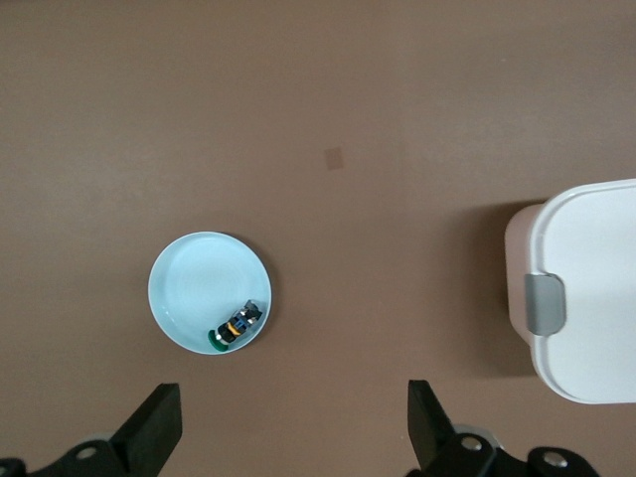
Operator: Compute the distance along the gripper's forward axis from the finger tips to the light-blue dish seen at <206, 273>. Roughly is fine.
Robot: ~41 centimetres
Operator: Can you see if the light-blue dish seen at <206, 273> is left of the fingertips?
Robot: Yep
